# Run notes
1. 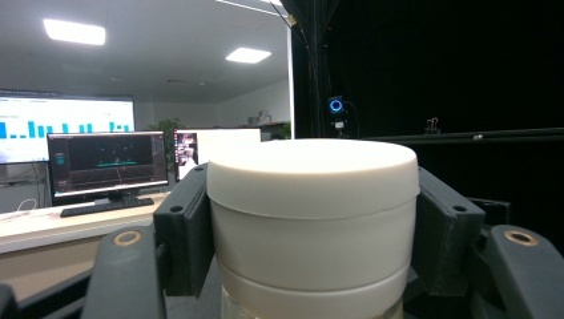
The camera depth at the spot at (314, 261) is 0.06 m.
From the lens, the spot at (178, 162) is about 1.78 m away.
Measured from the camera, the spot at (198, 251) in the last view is 0.08 m away.
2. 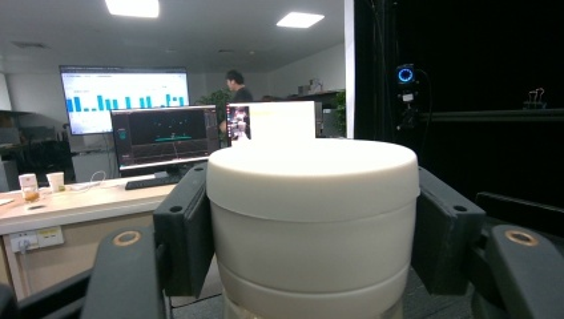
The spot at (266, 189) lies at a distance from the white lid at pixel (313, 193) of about 0.01 m.
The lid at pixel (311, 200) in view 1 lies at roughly 0.06 m from the camera.
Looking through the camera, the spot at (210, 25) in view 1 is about 3.27 m away.
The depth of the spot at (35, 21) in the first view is 2.85 m.
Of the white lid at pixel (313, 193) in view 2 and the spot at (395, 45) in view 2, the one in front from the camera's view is the white lid at pixel (313, 193) in view 2.
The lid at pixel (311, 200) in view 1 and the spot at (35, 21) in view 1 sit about 3.96 m from each other.
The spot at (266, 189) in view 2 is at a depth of 0.06 m.
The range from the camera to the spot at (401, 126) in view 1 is 1.15 m.
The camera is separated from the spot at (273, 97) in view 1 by 5.44 m.
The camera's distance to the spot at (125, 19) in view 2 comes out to 3.43 m.
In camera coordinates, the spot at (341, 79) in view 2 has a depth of 4.89 m.
